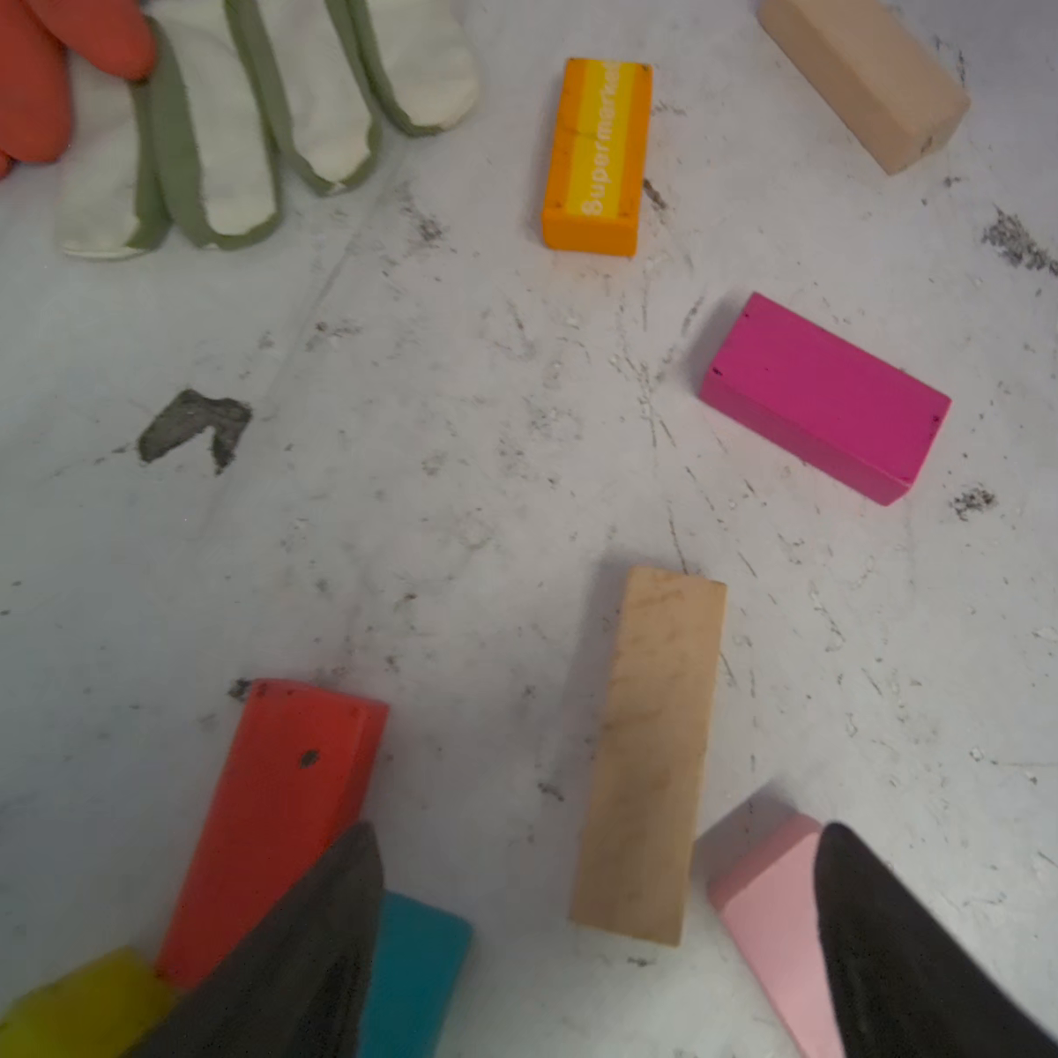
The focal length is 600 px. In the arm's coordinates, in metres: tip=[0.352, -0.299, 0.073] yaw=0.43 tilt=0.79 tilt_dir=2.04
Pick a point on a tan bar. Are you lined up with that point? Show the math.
Tan bar: at (653, 749)
Spot straight below the gripper: (604, 828)
Offset right in the image: about 0.012 m
Offset up in the image: about 0.016 m
Image right, in the arm's axes = (cos(yaw), sin(yaw)) = (cos(0.43), sin(0.43)) = (0.909, 0.417)
Image up, in the arm's axes = (-sin(yaw), cos(yaw)) = (-0.417, 0.909)
Move = offset right * image right + offset up * image up = 0.012 * (0.909, 0.417) + 0.016 * (-0.417, 0.909) = (0.004, 0.020) m
New position = tip + move = (0.352, -0.299) + (0.004, 0.020) = (0.356, -0.279) m
Distance to move = sqrt(0.004^2 + 0.020^2) = 0.02040 m
Lined up (within 0.02 m)? 0.02040 >= 0.02, so no
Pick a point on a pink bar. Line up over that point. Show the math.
Pink bar: at (767, 906)
Spot straight below the gripper: (604, 828)
Offset right in the image: about 0.035 m
Offset up in the image: about -0.015 m
Image right, in the arm's axes = (cos(yaw), sin(yaw)) = (cos(0.43), sin(0.43)) = (0.909, 0.417)
Image up, in the arm's axes = (-sin(yaw), cos(yaw)) = (-0.417, 0.909)
Move = offset right * image right + offset up * image up = 0.035 * (0.909, 0.417) + (-0.015) * (-0.417, 0.909) = (0.038, 0.001) m
New position = tip + move = (0.352, -0.299) + (0.038, 0.001) = (0.390, -0.298) m
Distance to move = sqrt(0.038^2 + 0.001^2) = 0.038 m
Already lined up (within 0.02 m)? 0.038 >= 0.02, so no
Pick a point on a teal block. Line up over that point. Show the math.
Teal block: at (413, 972)
Spot straight below the gripper: (604, 828)
Offset right in the image: about -0.042 m
Offset up in the image: about -0.027 m
Image right, in the arm's axes = (cos(yaw), sin(yaw)) = (cos(0.43), sin(0.43)) = (0.909, 0.417)
Image up, in the arm's axes = (-sin(yaw), cos(yaw)) = (-0.417, 0.909)
Move = offset right * image right + offset up * image up = -0.042 * (0.909, 0.417) + (-0.027) * (-0.417, 0.909) = (-0.027, -0.042) m
New position = tip + move = (0.352, -0.299) + (-0.027, -0.042) = (0.325, -0.341) m
Distance to move = sqrt((-0.027)^2 + (-0.042)^2) = 0.050 m
Already lined up (within 0.02 m)? 0.050 >= 0.02, so no
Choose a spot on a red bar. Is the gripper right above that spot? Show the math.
Red bar: at (278, 823)
Spot straight below the gripper: (604, 828)
Offset right in the image: about -0.073 m
Offset up in the image: about 0.002 m
Image right, in the arm's axes = (cos(yaw), sin(yaw)) = (cos(0.43), sin(0.43)) = (0.909, 0.417)
Image up, in the arm's axes = (-sin(yaw), cos(yaw)) = (-0.417, 0.909)
Move = offset right * image right + offset up * image up = -0.073 * (0.909, 0.417) + 0.002 * (-0.417, 0.909) = (-0.067, -0.029) m
New position = tip + move = (0.352, -0.299) + (-0.067, -0.029) = (0.285, -0.328) m
Distance to move = sqrt((-0.067)^2 + (-0.029)^2) = 0.073 m
Lined up (within 0.02 m)? 0.073 >= 0.02, so no
